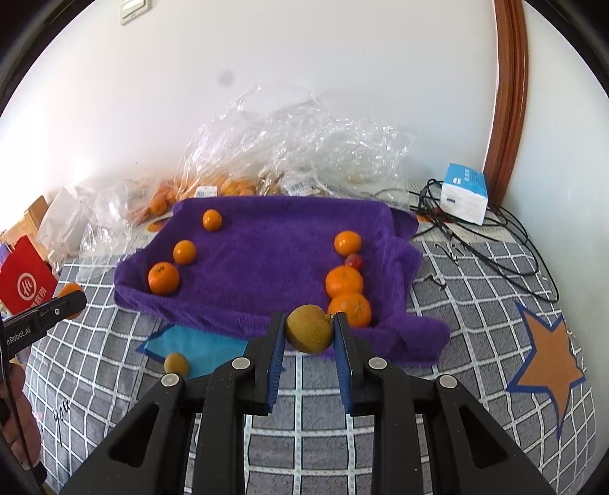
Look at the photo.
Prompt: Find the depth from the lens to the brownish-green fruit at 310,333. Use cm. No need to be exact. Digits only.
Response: 10

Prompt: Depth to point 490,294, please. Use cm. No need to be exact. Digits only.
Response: 23

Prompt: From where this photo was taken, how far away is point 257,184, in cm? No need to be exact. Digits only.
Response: 41

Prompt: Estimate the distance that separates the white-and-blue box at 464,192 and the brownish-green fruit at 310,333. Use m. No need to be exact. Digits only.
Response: 0.37

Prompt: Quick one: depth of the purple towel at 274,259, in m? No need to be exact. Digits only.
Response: 0.29

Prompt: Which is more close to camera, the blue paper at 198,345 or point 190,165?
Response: blue paper at 198,345

